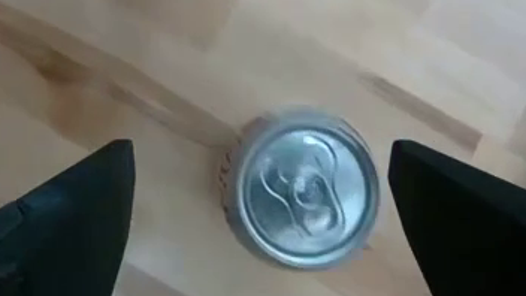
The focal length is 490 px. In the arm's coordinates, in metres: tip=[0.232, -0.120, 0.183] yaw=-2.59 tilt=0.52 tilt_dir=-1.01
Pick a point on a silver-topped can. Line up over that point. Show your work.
Silver-topped can: at (305, 189)
Spot straight below the gripper: (259, 162)
Error right in the picture ~ 0.018 m
Error up in the picture ~ -0.010 m
Picture right, in the arm's axes = (cos(yaw), sin(yaw)) = (cos(-2.59), sin(-2.59)) = (-0.852, -0.524)
Picture up, in the arm's axes = (-sin(yaw), cos(yaw)) = (0.524, -0.852)
Move = error right * picture right + error up * picture up = 0.018 * (-0.852, -0.524) + (-0.010) * (0.524, -0.852) = (-0.021, -0.001) m
Target = tip + move = (0.232, -0.120) + (-0.021, -0.001) = (0.211, -0.121) m
Length of the move = sqrt((-0.021)**2 + (-0.001)**2) = 0.021 m
Already lined up (within 0.02 m)? 0.021 >= 0.02, so no
